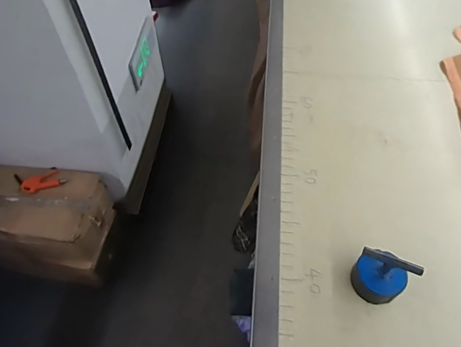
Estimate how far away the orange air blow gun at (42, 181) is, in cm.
128.9
